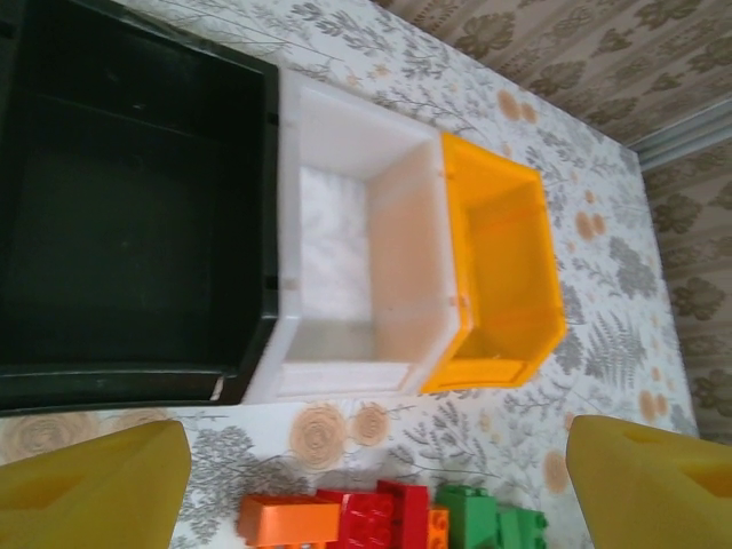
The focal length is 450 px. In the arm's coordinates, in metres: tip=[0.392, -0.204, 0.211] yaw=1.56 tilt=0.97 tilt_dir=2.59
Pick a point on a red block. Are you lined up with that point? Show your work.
Red block: at (410, 519)
Where the gripper would land if it went straight down: (165, 435)
Gap right in the image ≈ 0.145 m
Gap up in the image ≈ -0.051 m
Image right, in the arm's axes = (cos(yaw), sin(yaw)) = (cos(1.56), sin(1.56)) = (0.011, 1.000)
Image up, in the arm's axes = (-sin(yaw), cos(yaw)) = (-1.000, 0.011)
Move = gap right × image right + gap up × image up = 0.145 × (0.011, 1.000) + (-0.051) × (-1.000, 0.011) = (0.053, 0.144) m
Target = tip + move = (0.392, -0.204) + (0.053, 0.144) = (0.445, -0.060) m
Distance to move = √(0.053² + 0.144²) = 0.153 m
Lined up (within 0.02 m)? 0.153 ≥ 0.02, so no
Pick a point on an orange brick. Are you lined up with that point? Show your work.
Orange brick: at (270, 519)
Where the gripper would land if it went straight down: (165, 435)
Gap right in the image ≈ 0.050 m
Gap up in the image ≈ -0.041 m
Image right, in the arm's axes = (cos(yaw), sin(yaw)) = (cos(1.56), sin(1.56)) = (0.011, 1.000)
Image up, in the arm's axes = (-sin(yaw), cos(yaw)) = (-1.000, 0.011)
Move = gap right × image right + gap up × image up = 0.050 × (0.011, 1.000) + (-0.041) × (-1.000, 0.011) = (0.042, 0.050) m
Target = tip + move = (0.392, -0.204) + (0.042, 0.050) = (0.434, -0.154) m
Distance to move = √(0.042² + 0.050²) = 0.065 m
Lined up (within 0.02 m)? 0.065 ≥ 0.02, so no
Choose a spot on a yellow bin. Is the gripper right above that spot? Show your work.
Yellow bin: at (511, 315)
Where the gripper would land if it went straight down: (165, 435)
Gap right in the image ≈ 0.258 m
Gap up in the image ≈ 0.096 m
Image right, in the arm's axes = (cos(yaw), sin(yaw)) = (cos(1.56), sin(1.56)) = (0.011, 1.000)
Image up, in the arm's axes = (-sin(yaw), cos(yaw)) = (-1.000, 0.011)
Move = gap right × image right + gap up × image up = 0.258 × (0.011, 1.000) + 0.096 × (-1.000, 0.011) = (-0.093, 0.259) m
Target = tip + move = (0.392, -0.204) + (-0.093, 0.259) = (0.299, 0.055) m
Distance to move = √((-0.093)² + 0.259²) = 0.275 m
Lined up (within 0.02 m)? 0.275 ≥ 0.02, so no
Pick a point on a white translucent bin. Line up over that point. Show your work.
White translucent bin: at (370, 319)
Where the gripper would land if it went straight down: (165, 435)
Gap right in the image ≈ 0.133 m
Gap up in the image ≈ 0.082 m
Image right, in the arm's axes = (cos(yaw), sin(yaw)) = (cos(1.56), sin(1.56)) = (0.011, 1.000)
Image up, in the arm's axes = (-sin(yaw), cos(yaw)) = (-1.000, 0.011)
Move = gap right × image right + gap up × image up = 0.133 × (0.011, 1.000) + 0.082 × (-1.000, 0.011) = (-0.081, 0.134) m
Target = tip + move = (0.392, -0.204) + (-0.081, 0.134) = (0.311, -0.070) m
Distance to move = √((-0.081)² + 0.134²) = 0.157 m
Lined up before moving (within 0.02 m)? 0.157 ≥ 0.02, so no
